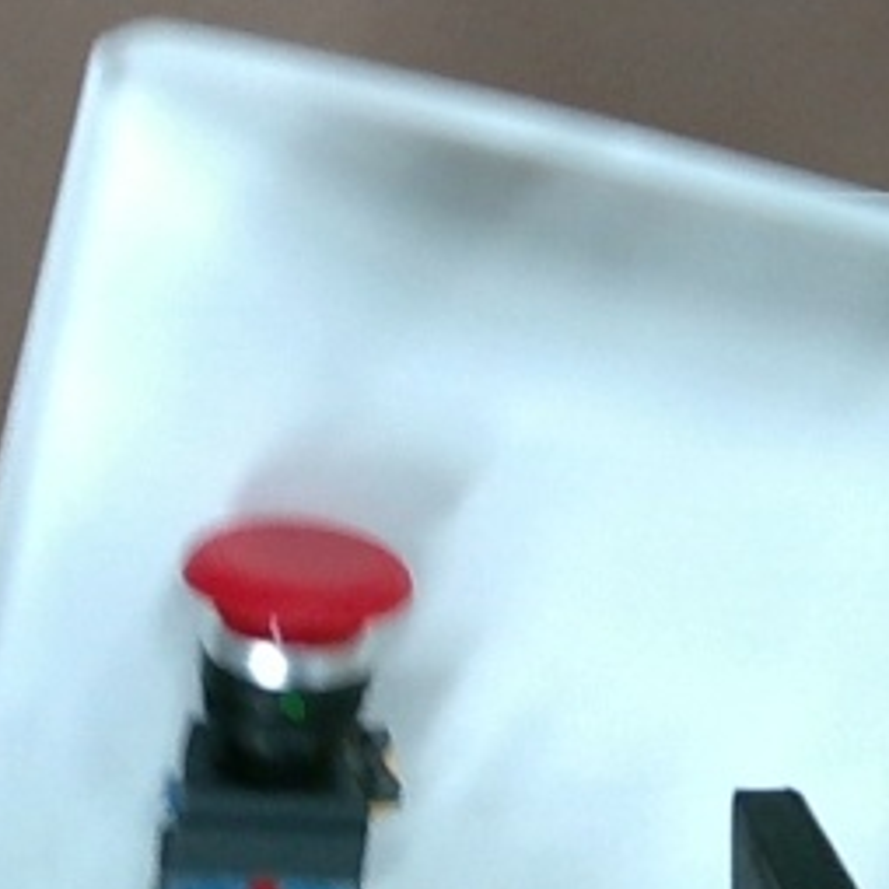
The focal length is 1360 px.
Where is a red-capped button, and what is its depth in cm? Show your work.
Location: (285, 579)
Endpoints: (190, 582), (411, 582)
Apparent size = 411 - 190 = 221 px
Physical size ~ 4.1 cm
Depth = focal length * physical size / apparent size = 1360 * 4.1 / 221 = 25.2 cm
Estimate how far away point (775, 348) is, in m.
0.261
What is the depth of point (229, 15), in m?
0.372
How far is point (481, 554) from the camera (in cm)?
26.6
